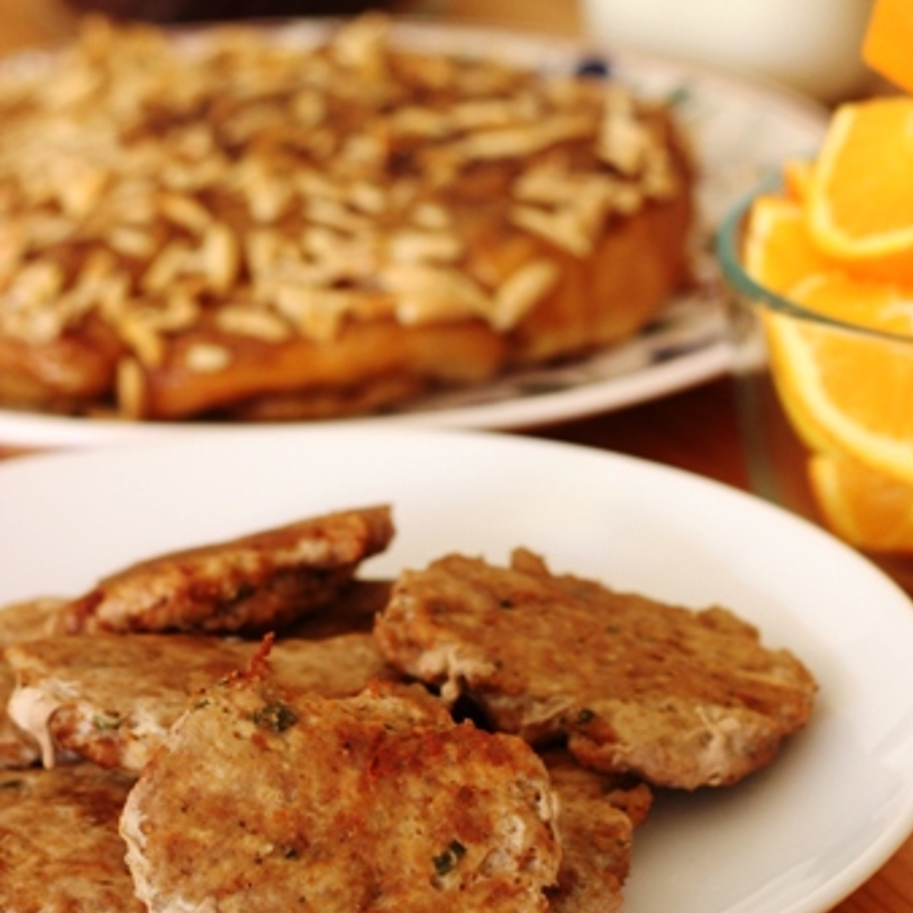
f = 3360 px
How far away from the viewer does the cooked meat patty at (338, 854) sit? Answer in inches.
about 21.7 inches

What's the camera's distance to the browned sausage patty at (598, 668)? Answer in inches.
about 23.9 inches

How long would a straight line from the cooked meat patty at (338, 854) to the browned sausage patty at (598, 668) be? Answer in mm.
about 76 millimetres

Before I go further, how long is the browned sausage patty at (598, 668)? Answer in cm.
about 7.7 centimetres

